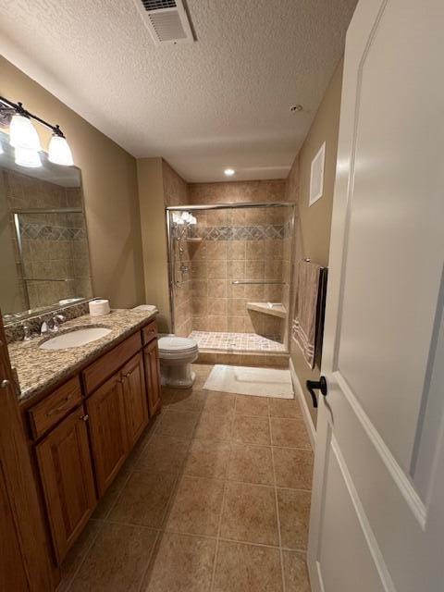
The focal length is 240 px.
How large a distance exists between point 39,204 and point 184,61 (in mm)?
1204

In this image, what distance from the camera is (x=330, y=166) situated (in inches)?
57.4

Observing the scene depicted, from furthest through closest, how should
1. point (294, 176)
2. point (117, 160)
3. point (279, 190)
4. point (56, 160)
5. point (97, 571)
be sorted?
point (279, 190) > point (294, 176) > point (117, 160) > point (56, 160) > point (97, 571)

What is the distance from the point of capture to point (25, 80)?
1.36 meters

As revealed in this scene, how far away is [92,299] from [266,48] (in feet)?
6.43

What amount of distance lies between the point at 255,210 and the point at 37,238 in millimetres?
2694

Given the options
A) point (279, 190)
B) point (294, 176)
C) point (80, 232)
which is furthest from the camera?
point (279, 190)

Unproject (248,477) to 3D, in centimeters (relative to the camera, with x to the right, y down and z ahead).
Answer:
(17, 117, 154)

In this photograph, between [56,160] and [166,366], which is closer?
[56,160]

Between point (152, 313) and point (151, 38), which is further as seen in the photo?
point (152, 313)

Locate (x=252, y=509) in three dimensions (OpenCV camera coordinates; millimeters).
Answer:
(175, 1207, 1353)

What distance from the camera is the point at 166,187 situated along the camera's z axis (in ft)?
8.79

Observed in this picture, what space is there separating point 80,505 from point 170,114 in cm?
245

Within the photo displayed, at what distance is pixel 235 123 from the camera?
6.30 feet

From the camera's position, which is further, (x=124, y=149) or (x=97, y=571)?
(x=124, y=149)

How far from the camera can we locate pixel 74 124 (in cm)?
173

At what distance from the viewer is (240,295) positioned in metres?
3.71

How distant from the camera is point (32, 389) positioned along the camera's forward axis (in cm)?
85

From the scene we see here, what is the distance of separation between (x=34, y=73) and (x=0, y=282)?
1.20 meters

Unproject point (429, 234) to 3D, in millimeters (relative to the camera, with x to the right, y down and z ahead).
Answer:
(322, -95, 370)

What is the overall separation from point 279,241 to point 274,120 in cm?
177

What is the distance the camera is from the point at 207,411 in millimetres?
2162

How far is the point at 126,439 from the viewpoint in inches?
59.2
